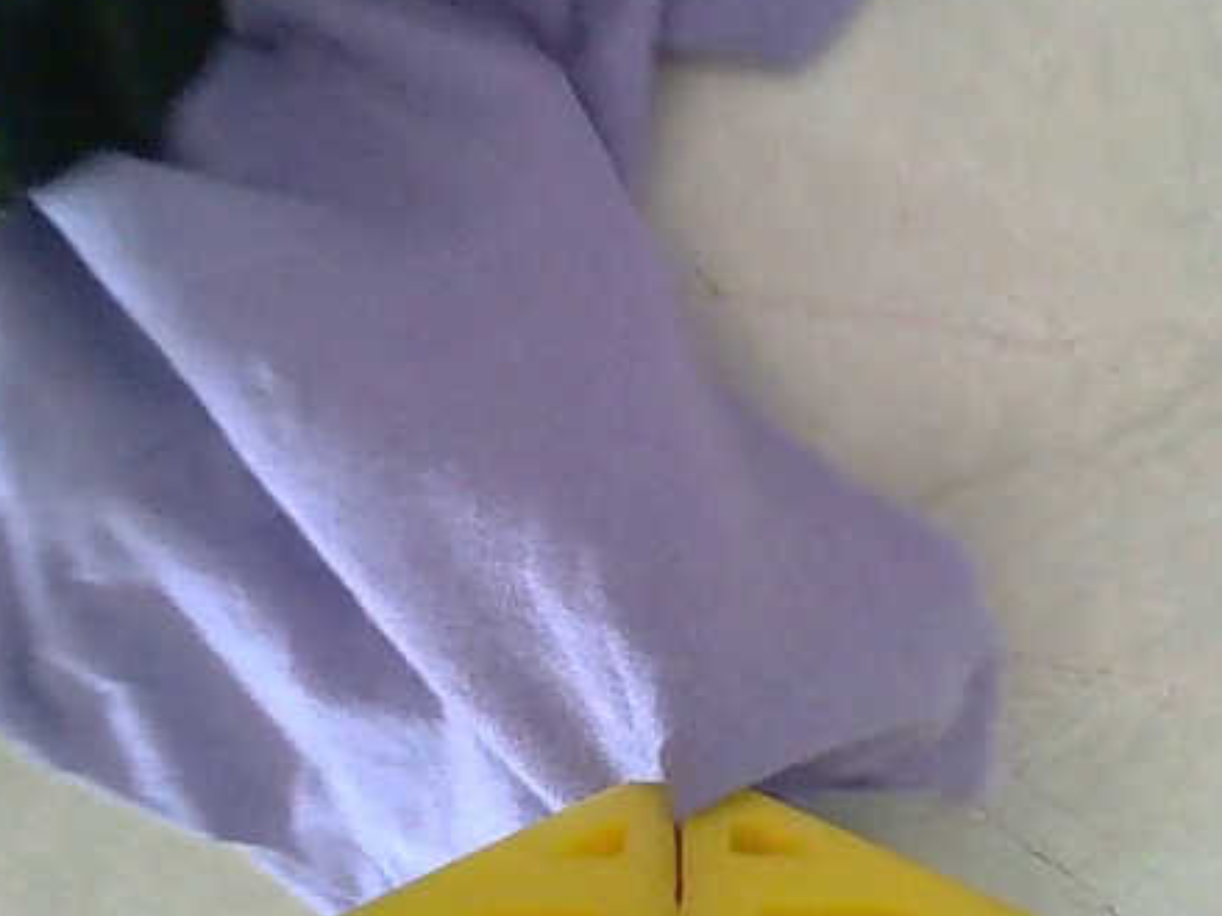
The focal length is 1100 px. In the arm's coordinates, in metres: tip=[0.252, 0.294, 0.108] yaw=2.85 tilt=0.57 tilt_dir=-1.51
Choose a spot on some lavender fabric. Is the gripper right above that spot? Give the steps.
Lavender fabric: at (304, 471)
Going straight down, the gripper lands at: (800, 677)
Offset right in the picture ≈ -0.059 m
Offset up in the picture ≈ 0.034 m
Picture right, in the arm's axes = (cos(yaw), sin(yaw)) = (cos(2.85), sin(2.85)) = (-0.958, 0.287)
Picture up, in the arm's axes = (-sin(yaw), cos(yaw)) = (-0.287, -0.958)
Move = offset right × picture right + offset up × picture up = -0.059 × (-0.958, 0.287) + 0.034 × (-0.287, -0.958) = (0.047, -0.050) m
Target = tip + move = (0.252, 0.294) + (0.047, -0.050) = (0.299, 0.244) m
Distance to move = √(0.047² + (-0.050)²) = 0.069 m
Lined up (within 0.02 m)? 0.069 ≥ 0.02, so no
